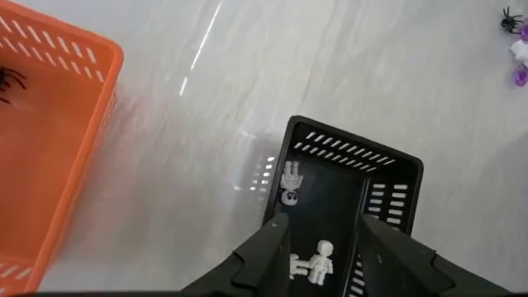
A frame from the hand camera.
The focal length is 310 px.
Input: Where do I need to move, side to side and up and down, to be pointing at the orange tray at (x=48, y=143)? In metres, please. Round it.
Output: 0.17 metres left, then 0.01 metres up
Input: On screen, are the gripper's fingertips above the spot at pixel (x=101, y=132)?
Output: No
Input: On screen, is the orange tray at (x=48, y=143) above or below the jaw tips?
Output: Above
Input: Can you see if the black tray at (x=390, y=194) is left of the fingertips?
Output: No
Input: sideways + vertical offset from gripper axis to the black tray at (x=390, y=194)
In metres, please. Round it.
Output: 0.07 metres right, then 0.05 metres down
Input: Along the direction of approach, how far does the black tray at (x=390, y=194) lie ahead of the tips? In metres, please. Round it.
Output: Approximately 0.13 metres
